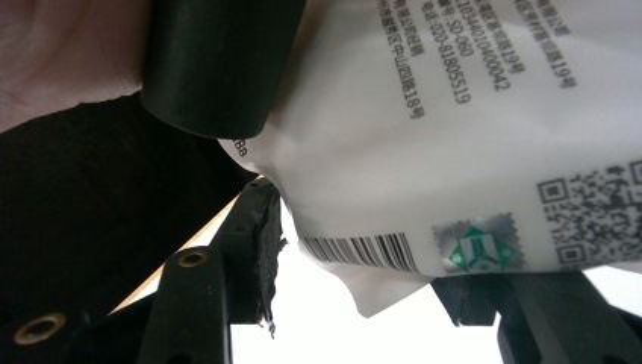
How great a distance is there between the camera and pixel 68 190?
35.66 inches

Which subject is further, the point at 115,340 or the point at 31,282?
the point at 31,282

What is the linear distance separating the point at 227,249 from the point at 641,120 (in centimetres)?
9.1

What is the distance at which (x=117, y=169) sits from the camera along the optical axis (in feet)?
3.26

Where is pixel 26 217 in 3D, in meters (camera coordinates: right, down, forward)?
(-0.756, 0.093, 0.841)

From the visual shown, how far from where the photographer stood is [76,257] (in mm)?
911

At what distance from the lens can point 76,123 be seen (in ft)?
3.03

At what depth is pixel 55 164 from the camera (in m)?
0.89

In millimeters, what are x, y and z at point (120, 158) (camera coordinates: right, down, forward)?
(-612, -70, 1001)

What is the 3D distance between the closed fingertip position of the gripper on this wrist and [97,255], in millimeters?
1082

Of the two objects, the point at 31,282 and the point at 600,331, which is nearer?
the point at 600,331

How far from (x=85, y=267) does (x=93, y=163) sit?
29.9 centimetres

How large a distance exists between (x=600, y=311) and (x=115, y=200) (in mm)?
1147

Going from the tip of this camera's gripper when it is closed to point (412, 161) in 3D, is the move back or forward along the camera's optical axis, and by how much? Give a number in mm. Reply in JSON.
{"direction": "back", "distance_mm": 47}

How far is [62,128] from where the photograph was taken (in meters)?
0.90

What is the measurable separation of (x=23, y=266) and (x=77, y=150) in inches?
12.72

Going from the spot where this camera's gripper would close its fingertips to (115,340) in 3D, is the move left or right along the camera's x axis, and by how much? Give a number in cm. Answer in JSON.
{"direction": "left", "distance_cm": 4.7}

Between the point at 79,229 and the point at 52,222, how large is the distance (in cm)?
6.6

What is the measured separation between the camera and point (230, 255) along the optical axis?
77 millimetres

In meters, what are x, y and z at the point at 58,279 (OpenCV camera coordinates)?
(-0.707, 0.265, 0.880)

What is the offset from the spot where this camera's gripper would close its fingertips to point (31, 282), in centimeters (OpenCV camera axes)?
(-75.5, 25.4, 73.0)

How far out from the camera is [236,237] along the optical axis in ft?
0.25

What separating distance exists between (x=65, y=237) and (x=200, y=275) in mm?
1078

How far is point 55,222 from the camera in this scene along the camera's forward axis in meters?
0.88
